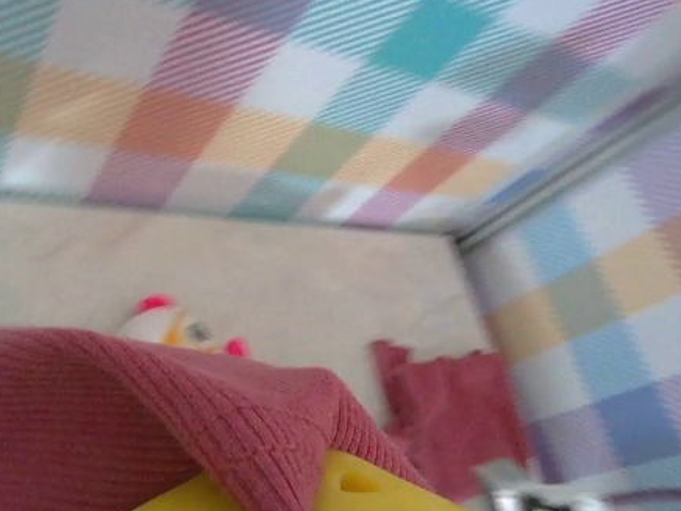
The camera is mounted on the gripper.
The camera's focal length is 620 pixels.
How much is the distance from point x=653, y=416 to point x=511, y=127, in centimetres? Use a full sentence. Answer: Measured in 3D, the distance from point x=653, y=416 to point x=511, y=127 is 40.5 centimetres.
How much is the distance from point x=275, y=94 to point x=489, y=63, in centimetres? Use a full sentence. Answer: Measured in 3D, the distance from point x=275, y=94 to point x=489, y=63 is 21.8 centimetres.
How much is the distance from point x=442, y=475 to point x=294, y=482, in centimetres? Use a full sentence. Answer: Measured in 3D, the distance from point x=442, y=475 to point x=294, y=482 is 66.9 centimetres.
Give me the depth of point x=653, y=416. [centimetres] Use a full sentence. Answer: In this image, the depth of point x=653, y=416 is roughly 79.7 centimetres.
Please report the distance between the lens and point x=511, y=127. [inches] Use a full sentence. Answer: Looking through the camera, point x=511, y=127 is about 29.5 inches away.
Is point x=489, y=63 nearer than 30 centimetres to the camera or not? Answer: Nope
